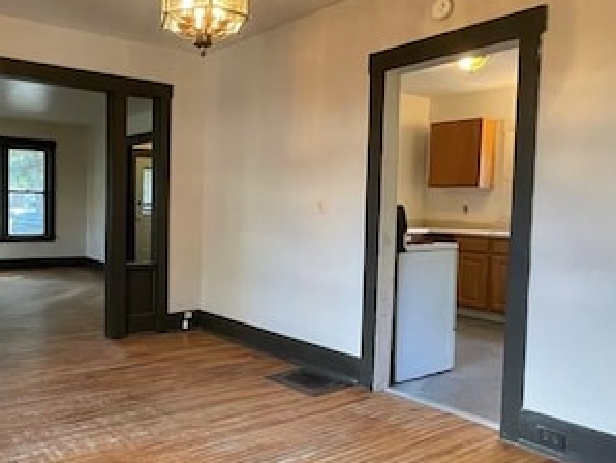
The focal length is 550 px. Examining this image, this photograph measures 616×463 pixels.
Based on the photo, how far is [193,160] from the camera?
206 inches

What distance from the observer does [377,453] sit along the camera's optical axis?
2918 mm

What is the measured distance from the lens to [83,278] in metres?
8.20

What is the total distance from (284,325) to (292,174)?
47.8 inches

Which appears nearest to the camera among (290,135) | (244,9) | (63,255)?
(244,9)

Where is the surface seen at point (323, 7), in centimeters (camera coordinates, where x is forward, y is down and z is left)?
(421, -165, -7)

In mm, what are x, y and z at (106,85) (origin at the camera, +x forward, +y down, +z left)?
(4546, -1279, 1768)

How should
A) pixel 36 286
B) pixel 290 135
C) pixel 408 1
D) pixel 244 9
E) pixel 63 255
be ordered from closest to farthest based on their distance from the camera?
pixel 244 9
pixel 408 1
pixel 290 135
pixel 36 286
pixel 63 255

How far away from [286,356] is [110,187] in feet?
6.97

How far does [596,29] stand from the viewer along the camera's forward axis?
9.88 ft

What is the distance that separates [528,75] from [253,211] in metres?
2.36

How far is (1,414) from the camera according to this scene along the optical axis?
2829mm

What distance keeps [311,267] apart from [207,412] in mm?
1517

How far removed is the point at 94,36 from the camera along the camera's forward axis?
4454 millimetres

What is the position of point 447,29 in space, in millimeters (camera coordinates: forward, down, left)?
(3573, -1198, -767)

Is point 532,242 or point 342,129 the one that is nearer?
point 532,242

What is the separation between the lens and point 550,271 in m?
3.17

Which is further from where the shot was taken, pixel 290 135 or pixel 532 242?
pixel 290 135

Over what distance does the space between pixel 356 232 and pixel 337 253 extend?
23 centimetres

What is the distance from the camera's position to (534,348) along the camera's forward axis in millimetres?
3215

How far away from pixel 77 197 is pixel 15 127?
1673 mm

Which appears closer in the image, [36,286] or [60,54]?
[60,54]

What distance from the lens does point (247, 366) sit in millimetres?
4193
